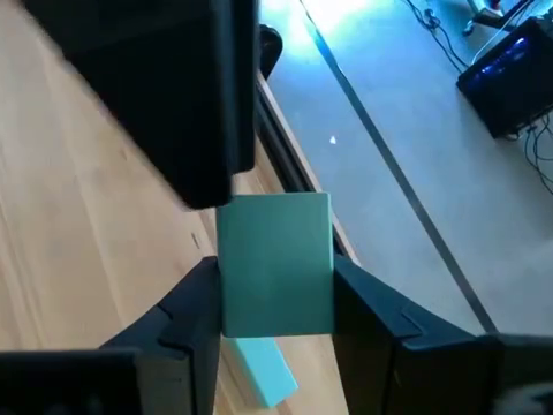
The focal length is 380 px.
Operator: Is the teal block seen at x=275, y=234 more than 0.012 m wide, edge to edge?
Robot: yes
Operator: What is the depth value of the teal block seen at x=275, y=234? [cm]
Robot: 9.5 cm.
